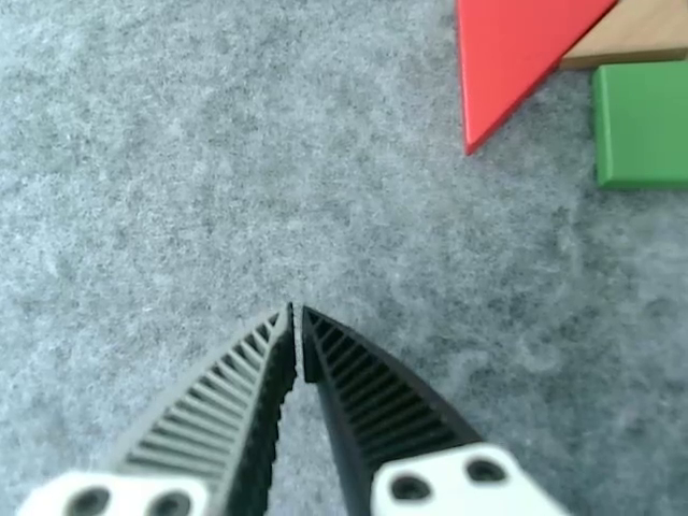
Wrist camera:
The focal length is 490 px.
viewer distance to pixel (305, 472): 5.6 in
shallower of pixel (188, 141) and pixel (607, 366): Pixel (607, 366)
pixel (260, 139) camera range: 6.1 in
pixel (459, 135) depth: 5.8 in
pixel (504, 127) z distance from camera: 5.7 in
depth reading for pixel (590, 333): 5.3 in
